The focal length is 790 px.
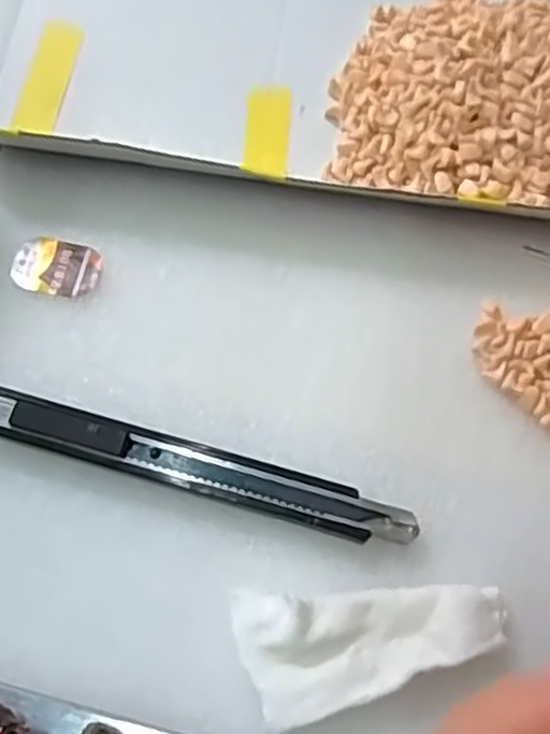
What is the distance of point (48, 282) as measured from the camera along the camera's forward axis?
0.865 feet

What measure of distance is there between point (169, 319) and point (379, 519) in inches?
3.69

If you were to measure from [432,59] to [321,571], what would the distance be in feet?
0.59

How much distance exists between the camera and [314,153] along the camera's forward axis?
11.18 inches

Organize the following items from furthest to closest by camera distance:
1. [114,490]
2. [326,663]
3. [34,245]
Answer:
[34,245]
[114,490]
[326,663]

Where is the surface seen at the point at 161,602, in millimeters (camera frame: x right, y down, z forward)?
(-32, 67, 221)

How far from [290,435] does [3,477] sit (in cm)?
8.9

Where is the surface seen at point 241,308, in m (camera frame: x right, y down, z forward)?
(-0.011, -0.019, 0.263)

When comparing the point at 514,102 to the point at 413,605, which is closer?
the point at 413,605

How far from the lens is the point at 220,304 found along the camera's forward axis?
26.3cm

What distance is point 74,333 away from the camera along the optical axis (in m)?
0.26

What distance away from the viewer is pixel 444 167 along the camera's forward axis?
271mm

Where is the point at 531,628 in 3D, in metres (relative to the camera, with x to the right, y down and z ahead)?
(0.072, 0.074, 0.219)

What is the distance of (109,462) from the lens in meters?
0.23

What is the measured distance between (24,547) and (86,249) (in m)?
0.10

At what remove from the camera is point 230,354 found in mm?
255

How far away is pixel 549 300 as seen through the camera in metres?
0.27

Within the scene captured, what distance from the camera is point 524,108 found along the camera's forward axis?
27.7 cm

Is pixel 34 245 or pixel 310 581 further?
pixel 34 245

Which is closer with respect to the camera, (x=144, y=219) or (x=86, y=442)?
(x=86, y=442)

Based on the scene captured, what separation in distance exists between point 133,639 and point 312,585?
53mm

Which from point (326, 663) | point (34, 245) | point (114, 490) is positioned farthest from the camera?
point (34, 245)

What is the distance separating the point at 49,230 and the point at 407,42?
14.3 cm
